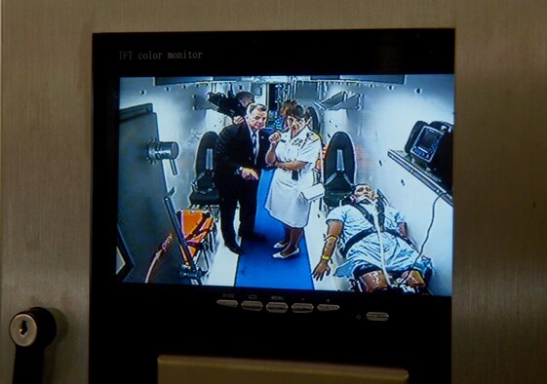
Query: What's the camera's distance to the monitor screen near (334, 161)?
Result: Estimated at 498 millimetres.
